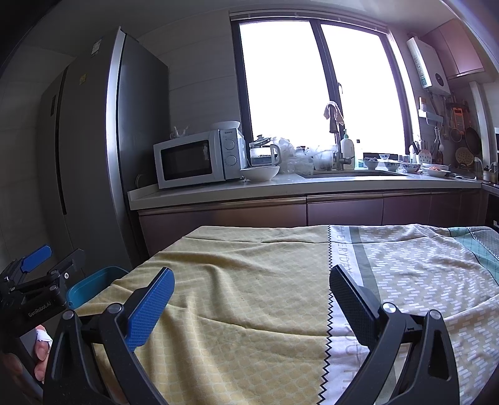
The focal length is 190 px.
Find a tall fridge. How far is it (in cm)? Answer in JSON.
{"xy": [103, 114], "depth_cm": 55.1}
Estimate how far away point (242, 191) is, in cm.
69.3
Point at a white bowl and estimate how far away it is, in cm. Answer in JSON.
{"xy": [260, 173], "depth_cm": 82.0}
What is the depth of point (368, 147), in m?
1.218
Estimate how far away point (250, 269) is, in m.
0.318
